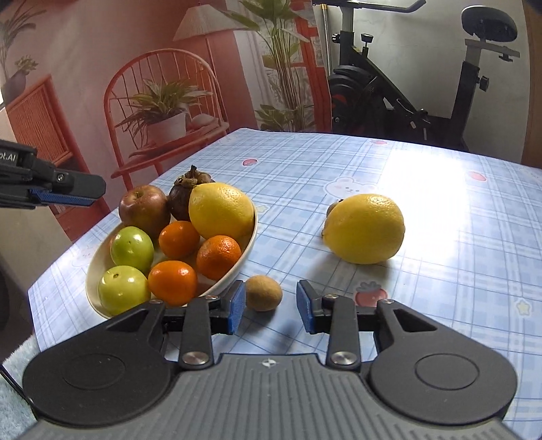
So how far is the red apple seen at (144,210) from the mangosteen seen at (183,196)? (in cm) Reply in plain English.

Between the red apple seen at (144,210) and the mangosteen seen at (183,196), the distance is 4.2 centimetres.

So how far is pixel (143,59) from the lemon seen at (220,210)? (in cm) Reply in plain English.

Between pixel (143,59) and the lemon seen at (220,210), the distance is 70.4 centimetres.

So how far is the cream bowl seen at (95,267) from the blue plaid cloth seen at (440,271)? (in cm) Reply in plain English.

Between the cream bowl seen at (95,267) and the blue plaid cloth seen at (440,271), the distance is 29.9 centimetres.

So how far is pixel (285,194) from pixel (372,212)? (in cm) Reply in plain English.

Between pixel (285,194) and pixel (372,212), the distance is 13.8 centimetres.

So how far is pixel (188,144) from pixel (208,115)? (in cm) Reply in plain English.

Between pixel (188,144) and pixel (208,115), the distance is 11.9 centimetres.

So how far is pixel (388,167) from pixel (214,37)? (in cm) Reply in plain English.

Between pixel (388,167) and pixel (214,37), the distance is 73.0 centimetres.

